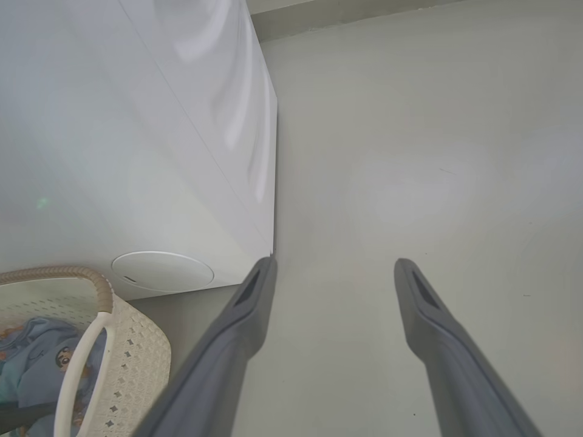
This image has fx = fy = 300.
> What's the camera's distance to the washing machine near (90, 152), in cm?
Roughly 20.9 cm.
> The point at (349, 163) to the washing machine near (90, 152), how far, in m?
Roughly 0.362 m.
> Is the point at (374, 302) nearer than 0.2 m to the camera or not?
No.
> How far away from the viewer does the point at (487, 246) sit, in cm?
Roughly 35.1 cm.
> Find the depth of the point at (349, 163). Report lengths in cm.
Roughly 48.5 cm.
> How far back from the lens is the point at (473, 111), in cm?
Roughly 45.3 cm.
